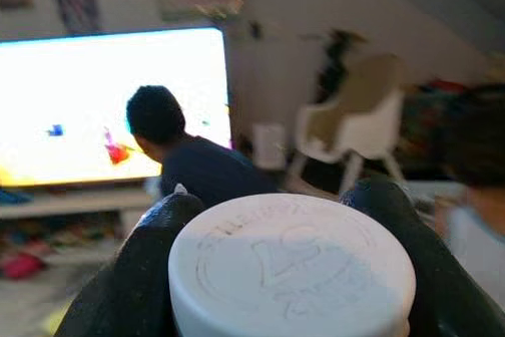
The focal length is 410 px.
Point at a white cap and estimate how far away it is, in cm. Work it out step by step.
Location: (293, 286)
Endpoints: (174, 312), (408, 312)
Apparent size = 408 - 174 = 234 px
Physical size ≈ 3.3 cm
Depth = focal length * physical size / apparent size = 410 * 3.3 / 234 = 5.8 cm
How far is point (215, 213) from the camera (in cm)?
7.3
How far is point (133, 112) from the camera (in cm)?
111.3
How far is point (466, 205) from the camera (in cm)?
82.0
